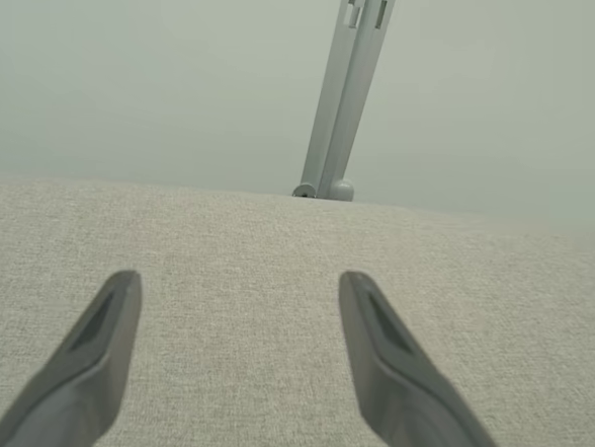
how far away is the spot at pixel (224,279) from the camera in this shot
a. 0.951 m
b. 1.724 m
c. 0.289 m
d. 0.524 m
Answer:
c. 0.289 m
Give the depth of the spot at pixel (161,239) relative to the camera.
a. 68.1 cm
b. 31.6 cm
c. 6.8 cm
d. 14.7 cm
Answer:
b. 31.6 cm
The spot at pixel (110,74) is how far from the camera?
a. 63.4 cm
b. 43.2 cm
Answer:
a. 63.4 cm
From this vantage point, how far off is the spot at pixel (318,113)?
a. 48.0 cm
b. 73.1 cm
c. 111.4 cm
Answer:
b. 73.1 cm
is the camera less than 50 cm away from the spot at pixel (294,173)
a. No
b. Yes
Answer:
a. No
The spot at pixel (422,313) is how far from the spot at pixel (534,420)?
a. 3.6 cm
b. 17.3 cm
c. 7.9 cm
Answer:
c. 7.9 cm
